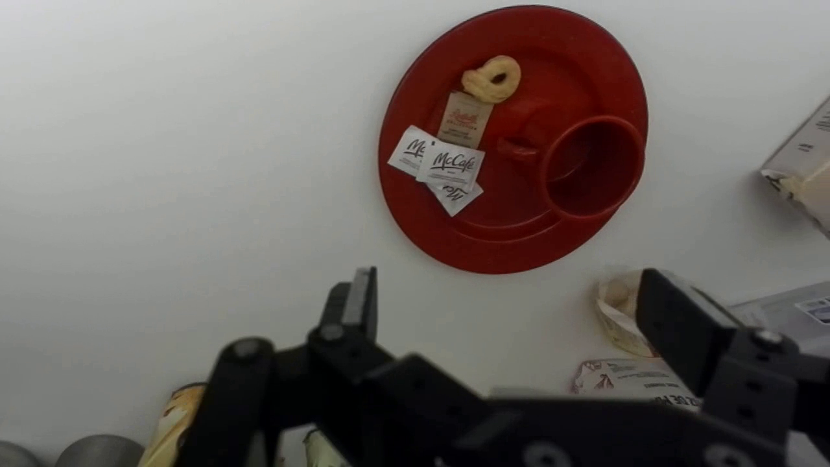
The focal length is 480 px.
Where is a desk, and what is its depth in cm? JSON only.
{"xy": [194, 181], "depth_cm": 45.1}
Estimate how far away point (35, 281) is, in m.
0.477
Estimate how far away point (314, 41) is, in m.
0.410
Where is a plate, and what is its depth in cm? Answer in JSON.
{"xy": [493, 256], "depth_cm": 51.9}
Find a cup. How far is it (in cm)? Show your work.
Location: (594, 170)
Edges: (540, 113), (624, 201)
Size in pixels = √((624 − 540)² + (201 − 113)²) = 122 px
True size ≈ 11.4 cm
Distance = focal length × true size ÷ size in pixels = 480 × 11.4 ÷ 122 = 44.9 cm
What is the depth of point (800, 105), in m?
0.491
